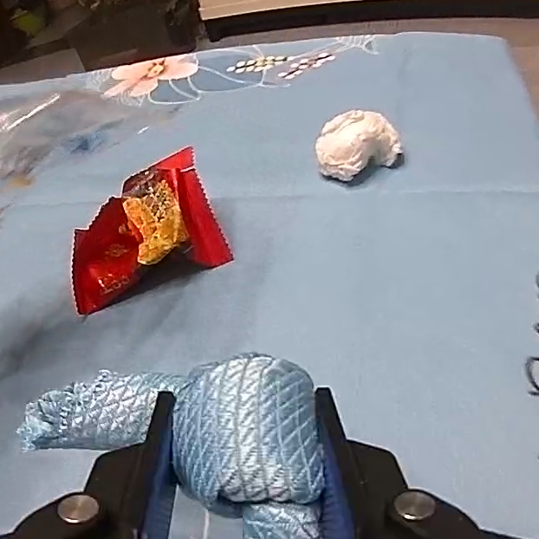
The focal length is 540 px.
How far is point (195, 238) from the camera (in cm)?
27.7
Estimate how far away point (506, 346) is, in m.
0.203
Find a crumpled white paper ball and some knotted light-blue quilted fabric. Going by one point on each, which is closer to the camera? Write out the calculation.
Crumpled white paper ball: pixel (355, 146), depth ≈ 29.2 cm
Knotted light-blue quilted fabric: pixel (257, 454), depth ≈ 9.3 cm
Compare the depths: 9.3 < 29.2
Closer to the camera: knotted light-blue quilted fabric
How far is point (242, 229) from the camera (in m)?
0.300
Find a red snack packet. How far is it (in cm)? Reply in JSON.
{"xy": [147, 237], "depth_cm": 27.8}
